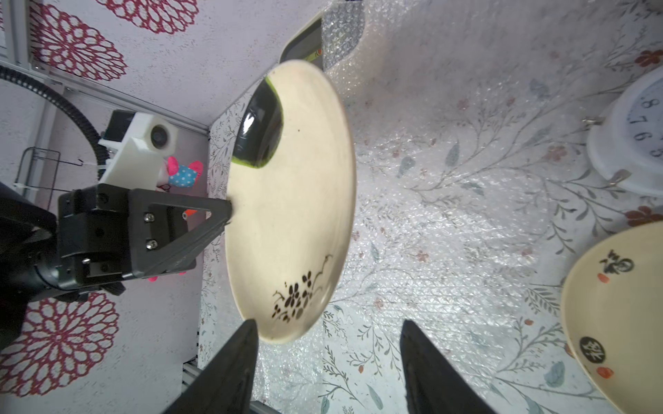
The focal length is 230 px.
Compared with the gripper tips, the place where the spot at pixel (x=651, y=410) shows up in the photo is lower.
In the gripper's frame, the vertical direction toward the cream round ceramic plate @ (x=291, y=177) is up.
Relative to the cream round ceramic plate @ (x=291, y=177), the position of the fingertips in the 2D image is lower.
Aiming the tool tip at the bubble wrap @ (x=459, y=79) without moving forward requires 16.3cm right and 8.7cm up.
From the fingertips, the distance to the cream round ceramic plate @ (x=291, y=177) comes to 9.6cm.
